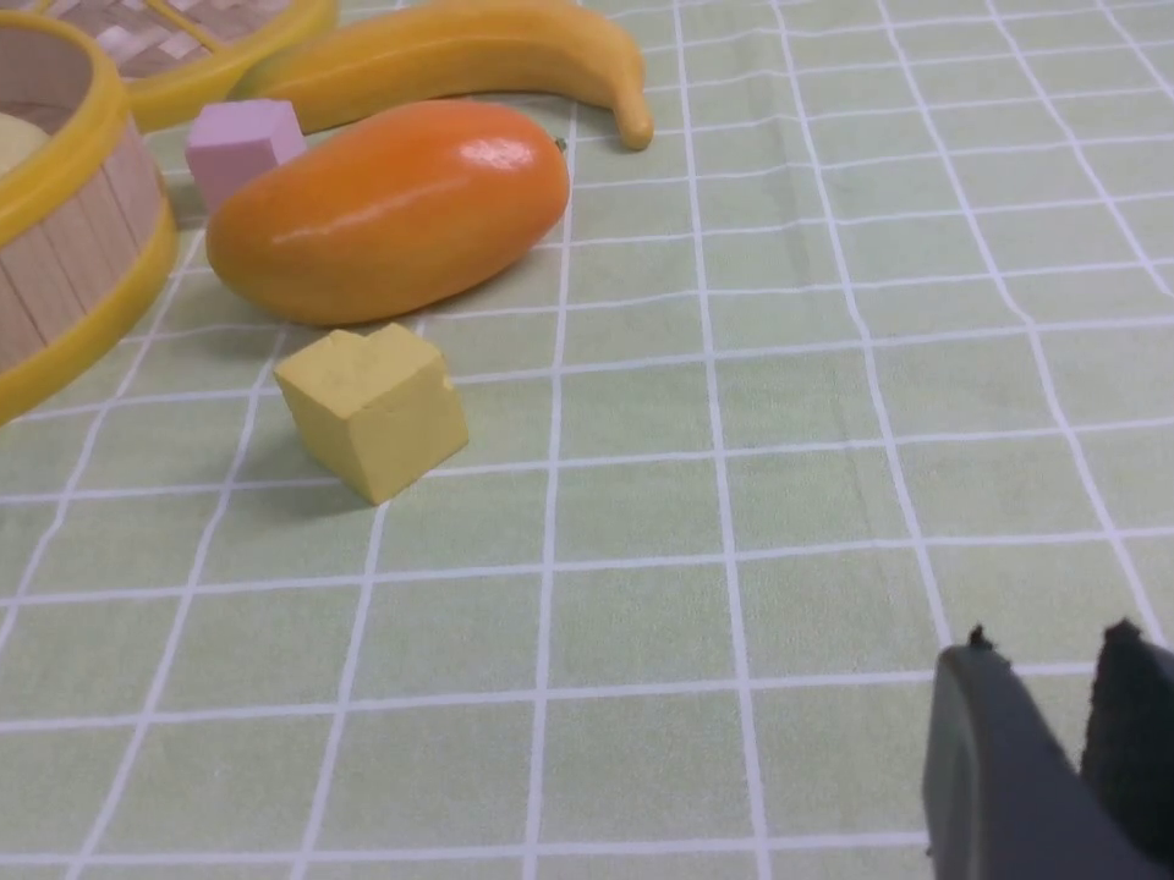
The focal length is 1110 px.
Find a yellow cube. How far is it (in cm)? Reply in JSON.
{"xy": [371, 395], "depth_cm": 30.5}
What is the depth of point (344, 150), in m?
0.368
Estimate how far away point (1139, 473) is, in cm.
30.1
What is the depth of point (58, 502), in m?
0.335
